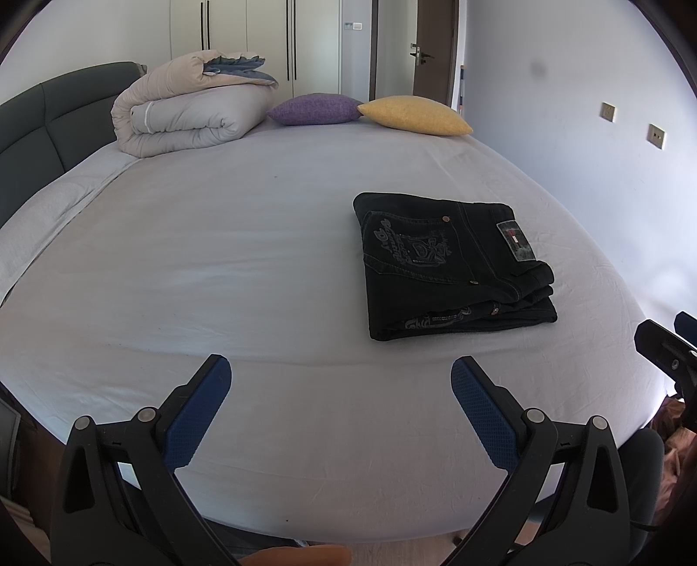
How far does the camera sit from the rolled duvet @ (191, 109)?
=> Approximately 64.0 centimeters.
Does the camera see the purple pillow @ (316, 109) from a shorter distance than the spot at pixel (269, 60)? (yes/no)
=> Yes.
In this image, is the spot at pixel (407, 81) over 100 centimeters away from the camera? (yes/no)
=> Yes.
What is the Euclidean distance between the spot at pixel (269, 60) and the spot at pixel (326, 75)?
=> Approximately 55.5 centimeters.
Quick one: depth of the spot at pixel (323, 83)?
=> Approximately 199.7 centimeters.
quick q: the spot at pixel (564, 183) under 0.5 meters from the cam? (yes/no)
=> No.
